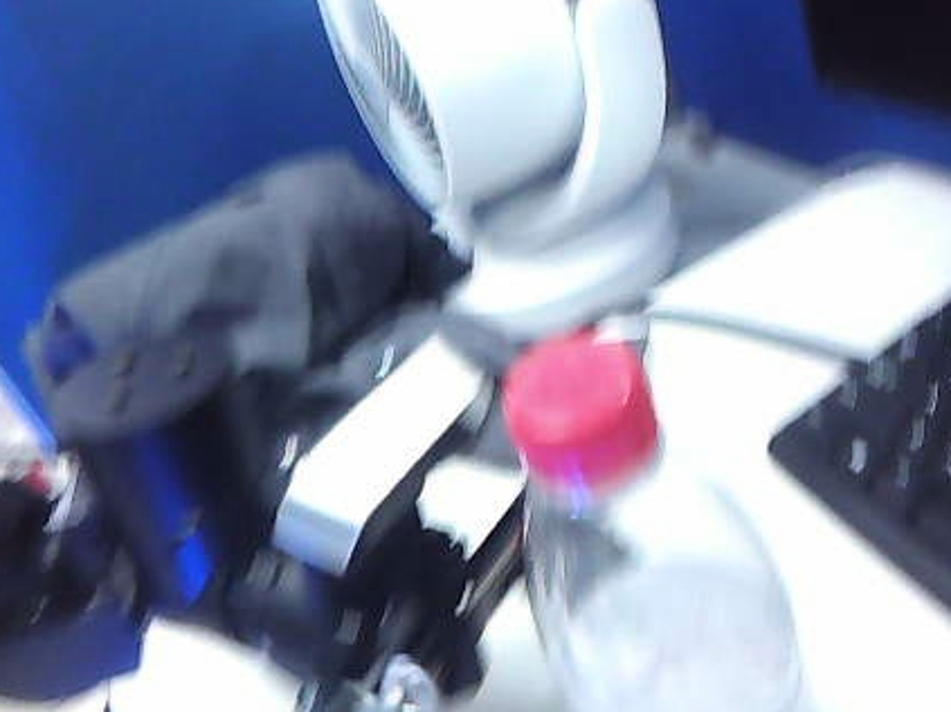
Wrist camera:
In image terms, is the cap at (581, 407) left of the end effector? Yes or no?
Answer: No
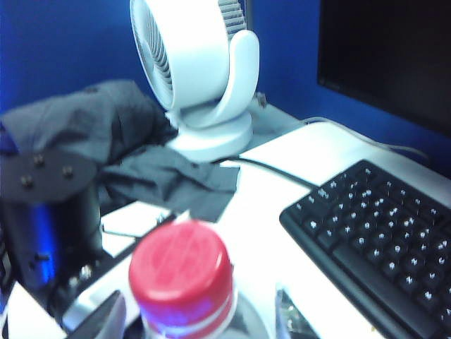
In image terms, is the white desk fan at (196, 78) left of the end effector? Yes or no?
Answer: Yes
